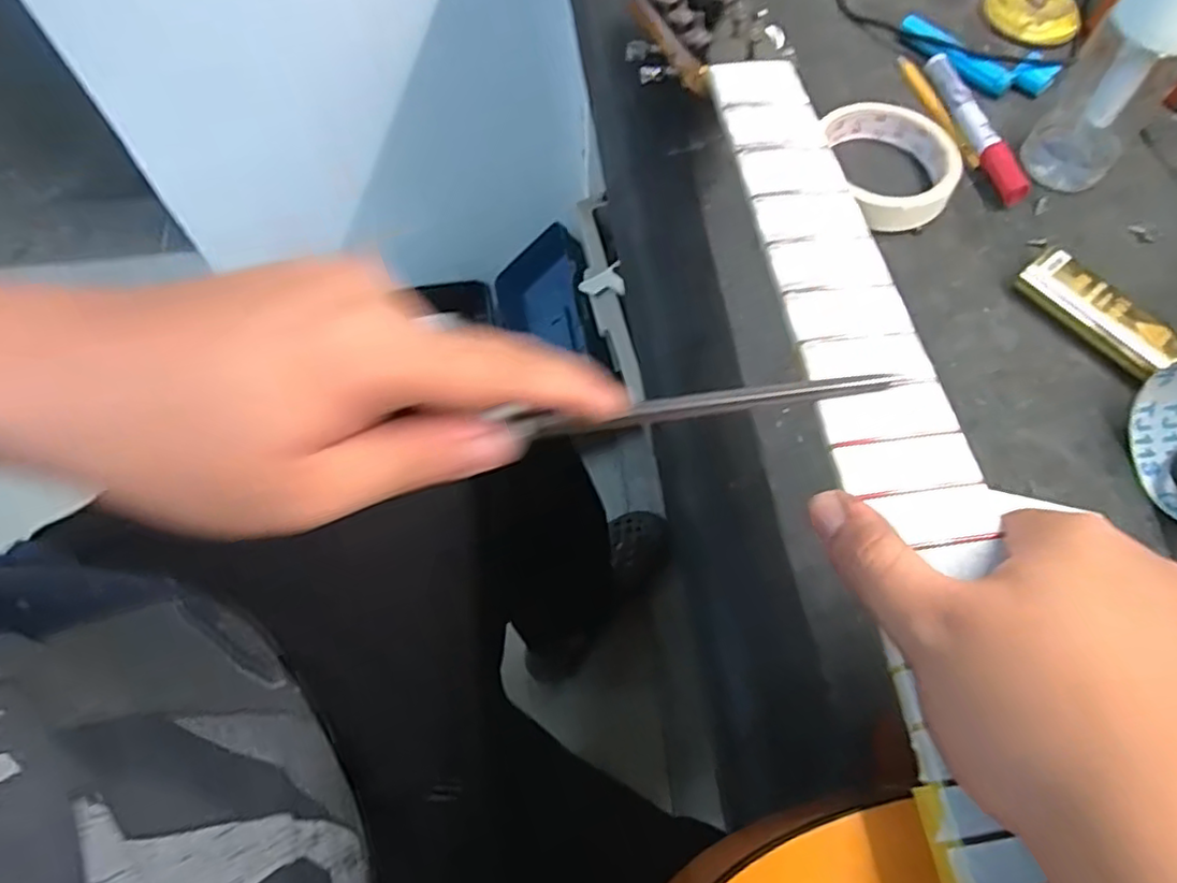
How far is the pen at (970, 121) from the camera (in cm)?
45.2
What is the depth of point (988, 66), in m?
0.48
